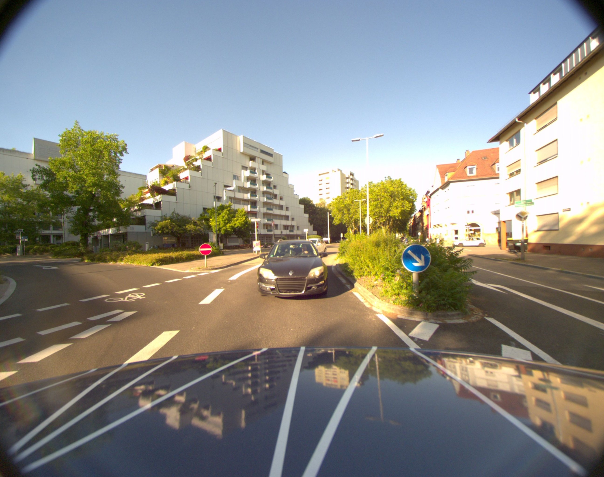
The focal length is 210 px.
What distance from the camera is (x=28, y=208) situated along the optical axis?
40.7 metres

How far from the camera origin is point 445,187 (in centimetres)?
4152

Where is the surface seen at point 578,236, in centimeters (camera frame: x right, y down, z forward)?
(1851, -31, 1427)

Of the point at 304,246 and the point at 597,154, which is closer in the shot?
the point at 304,246

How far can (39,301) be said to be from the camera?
20.4ft

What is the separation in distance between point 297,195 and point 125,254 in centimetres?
5356

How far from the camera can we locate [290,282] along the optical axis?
471cm

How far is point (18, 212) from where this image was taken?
39607mm

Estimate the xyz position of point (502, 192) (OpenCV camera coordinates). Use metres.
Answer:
(21.34, -5.22, 22.66)

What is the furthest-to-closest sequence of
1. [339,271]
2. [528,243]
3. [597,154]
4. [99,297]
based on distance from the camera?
[528,243] > [597,154] > [339,271] > [99,297]

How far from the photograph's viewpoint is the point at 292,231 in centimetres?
6150

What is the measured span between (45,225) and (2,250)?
13.8m

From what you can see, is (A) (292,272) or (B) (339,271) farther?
(B) (339,271)

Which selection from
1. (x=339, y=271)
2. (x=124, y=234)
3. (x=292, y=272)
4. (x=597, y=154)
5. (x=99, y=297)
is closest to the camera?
(x=292, y=272)

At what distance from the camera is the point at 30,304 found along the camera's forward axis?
5912 mm

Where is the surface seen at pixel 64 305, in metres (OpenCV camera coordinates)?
(-6.41, 1.74, 5.68)

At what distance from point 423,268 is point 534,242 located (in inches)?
877

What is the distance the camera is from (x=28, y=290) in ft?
25.4

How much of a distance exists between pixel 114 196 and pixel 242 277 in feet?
110

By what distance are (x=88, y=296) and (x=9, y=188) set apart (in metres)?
60.8

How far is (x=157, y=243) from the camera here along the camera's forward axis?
36.2 m

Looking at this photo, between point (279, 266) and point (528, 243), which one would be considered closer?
point (279, 266)

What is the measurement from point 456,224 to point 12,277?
51.0m
